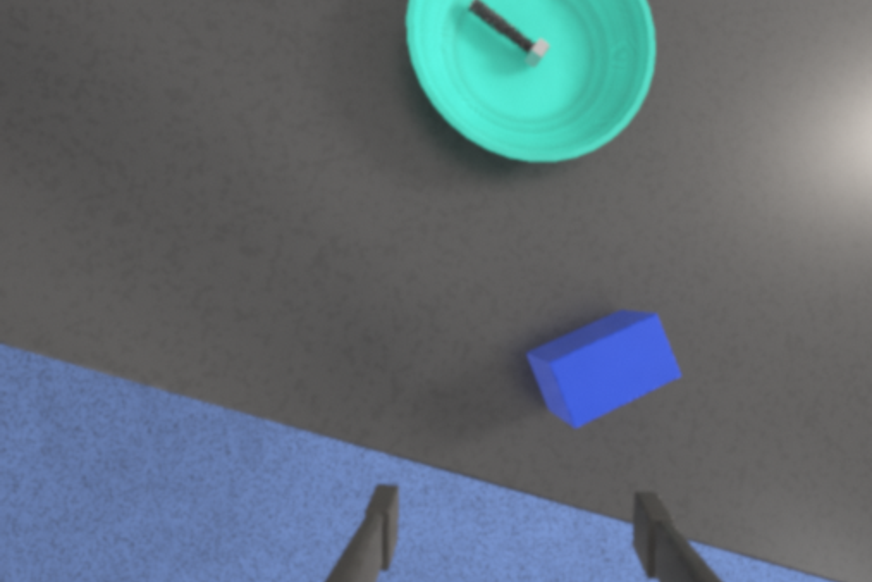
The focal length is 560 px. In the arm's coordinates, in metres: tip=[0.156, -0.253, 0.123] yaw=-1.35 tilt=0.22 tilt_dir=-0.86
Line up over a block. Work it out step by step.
Block: at (604, 365)
Going straight down, the gripper lands at: (462, 430)
Gap right in the picture ≈ 0.054 m
Gap up in the picture ≈ 0.034 m
Picture right, in the arm's axes = (cos(yaw), sin(yaw)) = (cos(-1.35), sin(-1.35)) = (0.219, -0.976)
Picture up, in the arm's axes = (-sin(yaw), cos(yaw)) = (0.976, 0.219)
Move = gap right × picture right + gap up × picture up = 0.054 × (0.219, -0.976) + 0.034 × (0.976, 0.219) = (0.045, -0.045) m
New position = tip + move = (0.156, -0.253) + (0.045, -0.045) = (0.201, -0.298) m
Distance to move = √(0.045² + (-0.045)²) = 0.064 m
Lined up before the move (within 0.02 m)? 0.064 ≥ 0.02, so no
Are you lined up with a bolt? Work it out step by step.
Bolt: at (509, 31)
Going straight down, the gripper lands at: (462, 430)
Gap right in the picture ≈ 0.016 m
Gap up in the picture ≈ 0.184 m
Picture right, in the arm's axes = (cos(yaw), sin(yaw)) = (cos(-1.35), sin(-1.35)) = (0.219, -0.976)
Picture up, in the arm's axes = (-sin(yaw), cos(yaw)) = (0.976, 0.219)
Move = gap right × picture right + gap up × picture up = 0.016 × (0.219, -0.976) + 0.184 × (0.976, 0.219) = (0.183, 0.025) m
New position = tip + move = (0.156, -0.253) + (0.183, 0.025) = (0.339, -0.228) m
Distance to move = √(0.183² + 0.025²) = 0.185 m
Lined up (within 0.02 m)? 0.185 ≥ 0.02, so no
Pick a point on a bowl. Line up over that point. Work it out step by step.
Bowl: at (547, 2)
Going straight down, the gripper lands at: (462, 430)
Gap right in the picture ≈ 0.037 m
Gap up in the picture ≈ 0.206 m
Picture right, in the arm's axes = (cos(yaw), sin(yaw)) = (cos(-1.35), sin(-1.35)) = (0.219, -0.976)
Picture up, in the arm's axes = (-sin(yaw), cos(yaw)) = (0.976, 0.219)
Move = gap right × picture right + gap up × picture up = 0.037 × (0.219, -0.976) + 0.206 × (0.976, 0.219) = (0.209, 0.009) m
New position = tip + move = (0.156, -0.253) + (0.209, 0.009) = (0.365, -0.244) m
Distance to move = √(0.209² + 0.009²) = 0.209 m
Lined up before the move (within 0.02 m)? 0.209 ≥ 0.02, so no
